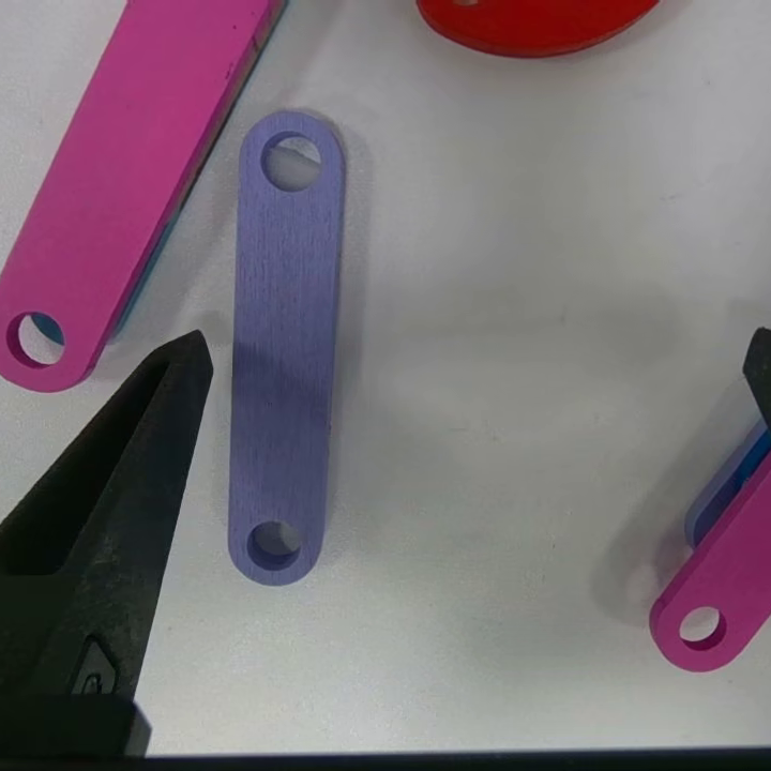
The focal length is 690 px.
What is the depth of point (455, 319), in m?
0.13
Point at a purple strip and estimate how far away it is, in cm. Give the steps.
Location: (284, 349)
Edge pixels: (276, 585), (295, 110)
Apparent size = √((295 − 276)² + (585 − 110)²) = 475 px
Real size ≈ 8.8 cm
Depth = focal length × real size ÷ apparent size = 690 × 8.8 ÷ 475 = 12.8 cm
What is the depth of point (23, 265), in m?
0.12
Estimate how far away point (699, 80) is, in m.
0.13
